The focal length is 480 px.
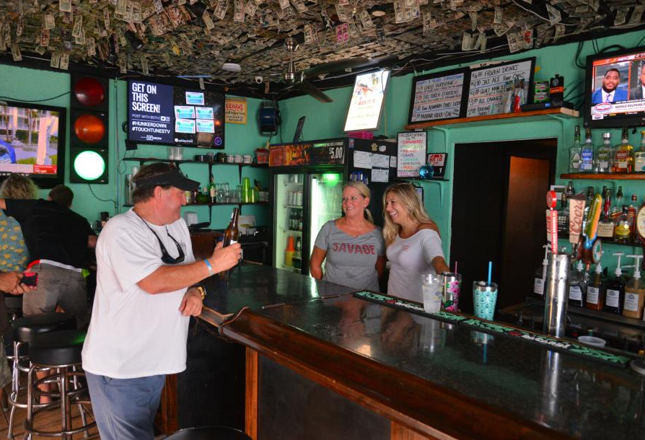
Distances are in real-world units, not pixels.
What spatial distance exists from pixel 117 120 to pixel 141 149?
1.47ft

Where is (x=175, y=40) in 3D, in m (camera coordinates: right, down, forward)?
(-1.41, -1.73, 4.58)

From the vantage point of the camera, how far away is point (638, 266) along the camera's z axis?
3.14m

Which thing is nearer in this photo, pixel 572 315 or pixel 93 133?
pixel 572 315

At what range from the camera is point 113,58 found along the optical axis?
519 centimetres

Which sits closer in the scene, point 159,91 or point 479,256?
point 479,256

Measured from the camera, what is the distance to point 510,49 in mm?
3855

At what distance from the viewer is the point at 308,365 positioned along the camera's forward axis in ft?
5.36

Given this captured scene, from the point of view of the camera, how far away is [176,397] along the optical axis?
2874mm

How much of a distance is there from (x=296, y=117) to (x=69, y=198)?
3.19 m

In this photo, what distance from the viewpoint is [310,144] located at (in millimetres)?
5202

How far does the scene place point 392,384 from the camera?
1416mm

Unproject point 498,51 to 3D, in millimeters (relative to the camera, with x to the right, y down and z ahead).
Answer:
(1556, -1492, 4182)

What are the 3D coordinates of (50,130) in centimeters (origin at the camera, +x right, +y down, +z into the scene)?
(-304, -101, 535)

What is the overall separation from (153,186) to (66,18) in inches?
107

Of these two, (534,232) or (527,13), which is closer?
(527,13)

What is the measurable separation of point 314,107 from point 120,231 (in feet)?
15.1

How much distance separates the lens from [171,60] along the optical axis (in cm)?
533

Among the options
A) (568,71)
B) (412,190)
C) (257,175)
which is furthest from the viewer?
(257,175)

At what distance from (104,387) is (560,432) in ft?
5.99

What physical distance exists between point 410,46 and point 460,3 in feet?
3.93

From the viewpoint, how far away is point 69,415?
297 cm

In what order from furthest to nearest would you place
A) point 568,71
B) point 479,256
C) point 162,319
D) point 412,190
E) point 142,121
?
point 142,121
point 479,256
point 568,71
point 412,190
point 162,319
